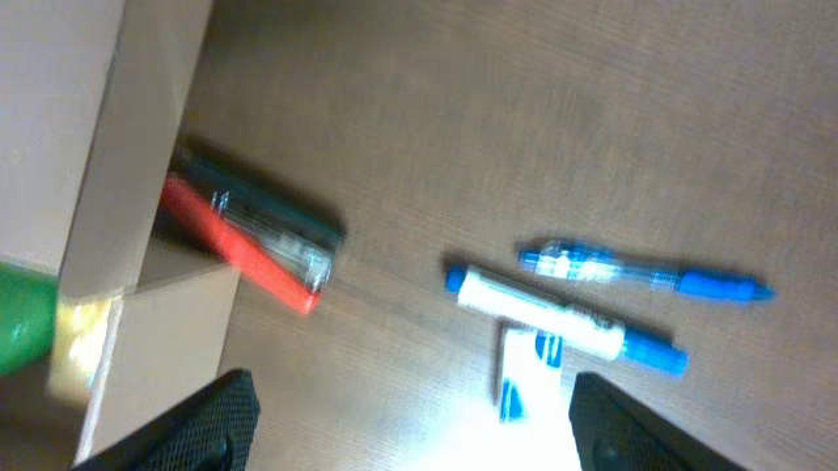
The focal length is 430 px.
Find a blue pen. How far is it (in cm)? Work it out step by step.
Location: (571, 261)
Edges: (520, 253), (770, 288)
Size in pixels = sqrt((770 - 520)^2 + (288 - 253)^2) = 252 px
Physical size: about 14.5 cm
Depth = focal length * physical size / size in pixels = 430 * 14.5 / 252 = 24.7 cm
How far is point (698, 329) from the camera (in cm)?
24.2
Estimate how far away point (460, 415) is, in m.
0.249
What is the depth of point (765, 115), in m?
0.233
